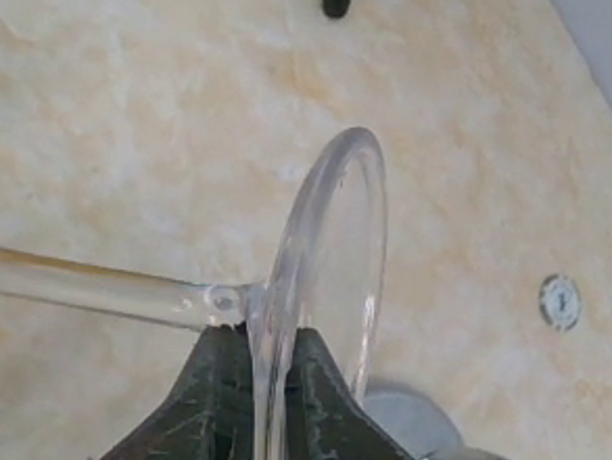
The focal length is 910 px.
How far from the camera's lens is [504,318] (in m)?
0.63

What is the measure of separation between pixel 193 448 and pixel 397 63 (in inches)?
21.38

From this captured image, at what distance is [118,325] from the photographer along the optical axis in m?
0.48

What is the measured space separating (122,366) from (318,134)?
19.2cm

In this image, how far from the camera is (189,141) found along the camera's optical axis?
51.9cm

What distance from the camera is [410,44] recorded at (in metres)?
0.62

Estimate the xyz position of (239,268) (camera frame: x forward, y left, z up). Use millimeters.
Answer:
(523, 39, -22)

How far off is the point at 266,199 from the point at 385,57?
0.14 metres

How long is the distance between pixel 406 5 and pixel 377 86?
7.0 cm

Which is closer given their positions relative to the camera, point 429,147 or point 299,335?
point 299,335

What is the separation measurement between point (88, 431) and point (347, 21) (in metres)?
0.31

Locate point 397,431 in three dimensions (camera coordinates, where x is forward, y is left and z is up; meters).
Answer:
(0.547, -0.055, -0.121)

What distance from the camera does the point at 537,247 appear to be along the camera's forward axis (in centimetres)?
65.6

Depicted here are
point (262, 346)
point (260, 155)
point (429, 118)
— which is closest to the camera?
point (262, 346)

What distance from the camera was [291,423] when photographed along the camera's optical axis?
0.10 metres

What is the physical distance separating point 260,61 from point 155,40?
0.07 meters

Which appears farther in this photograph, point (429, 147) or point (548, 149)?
point (548, 149)

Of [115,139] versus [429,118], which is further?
[429,118]

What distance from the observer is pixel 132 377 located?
0.48 meters

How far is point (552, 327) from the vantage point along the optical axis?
2.140 feet

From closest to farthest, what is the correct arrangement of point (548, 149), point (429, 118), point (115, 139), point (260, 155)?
point (115, 139) < point (260, 155) < point (429, 118) < point (548, 149)

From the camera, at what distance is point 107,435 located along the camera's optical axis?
1.527 ft

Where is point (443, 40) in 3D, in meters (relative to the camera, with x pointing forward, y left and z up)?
(0.641, -0.097, 0.134)
